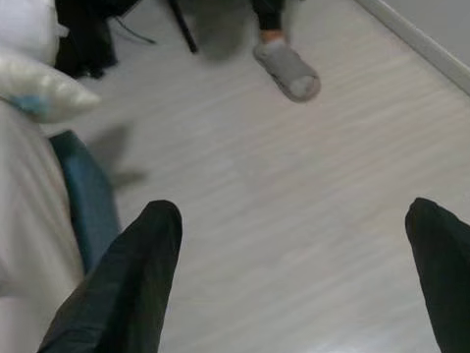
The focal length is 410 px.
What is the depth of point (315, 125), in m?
0.99
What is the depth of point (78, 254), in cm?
60.9
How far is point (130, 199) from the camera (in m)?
0.95
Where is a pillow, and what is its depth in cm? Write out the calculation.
Position in the image: (37, 88)
Endpoints: (7, 100), (27, 58)
Size in the image = sqrt((27 - 7)^2 + (100 - 58)^2) = 47 px
Real size ≈ 7.1 cm
Distance from the camera = focal length * real size / size in the image = 410 * 7.1 / 47 = 61.9 cm
